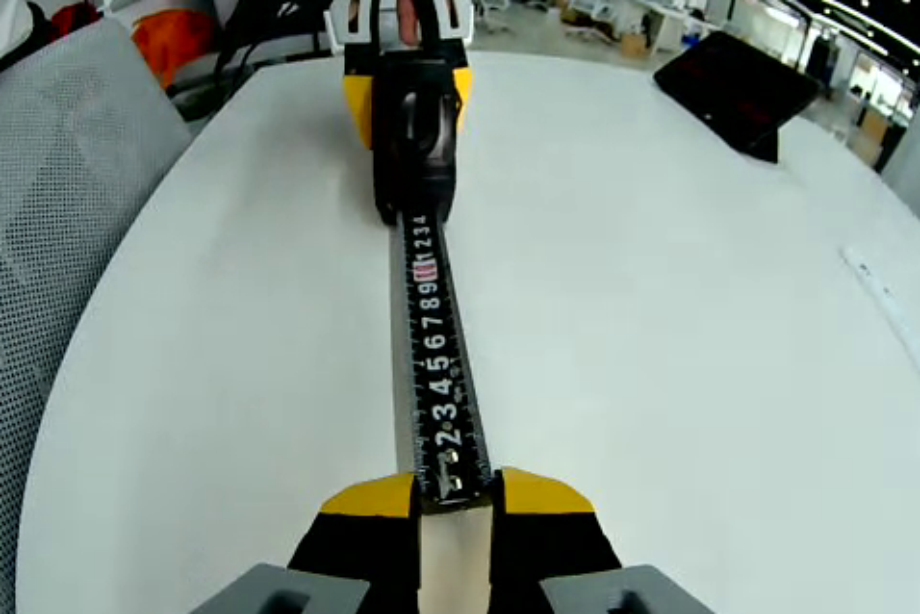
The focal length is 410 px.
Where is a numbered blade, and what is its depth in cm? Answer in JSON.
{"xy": [449, 445], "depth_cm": 11.7}
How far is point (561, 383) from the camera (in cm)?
15.6
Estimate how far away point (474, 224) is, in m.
0.236
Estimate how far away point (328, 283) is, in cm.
18.8
